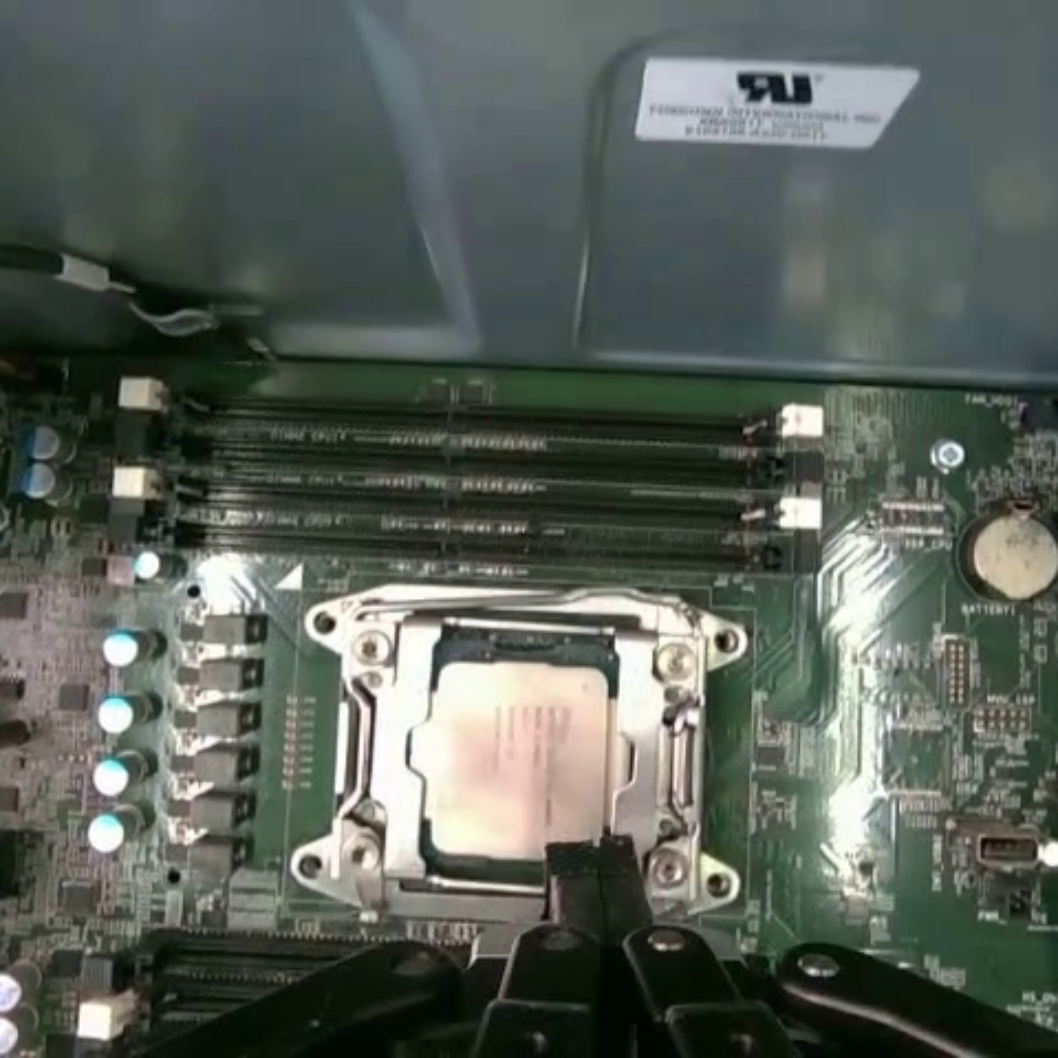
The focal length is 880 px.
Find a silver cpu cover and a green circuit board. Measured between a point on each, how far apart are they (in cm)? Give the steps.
Silver cpu cover: at (514, 721), depth ≈ 19.6 cm
Green circuit board: at (902, 710), depth ≈ 20.5 cm
Offset across the image ≈ 9.1 cm
Depth offset = 20.5 - 19.6 = 0.9 cm
Distance = sqrt(offset across the image^2 + depth offset^2) = sqrt(9.1^2 + 0.9^2) = 9.1 cm
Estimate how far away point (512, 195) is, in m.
0.13
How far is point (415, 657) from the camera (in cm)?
19.8
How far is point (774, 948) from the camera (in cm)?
19.9
